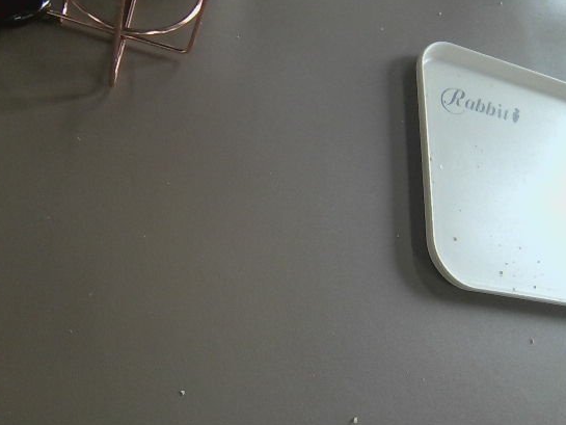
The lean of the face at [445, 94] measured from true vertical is 90°.
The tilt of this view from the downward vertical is 31°.
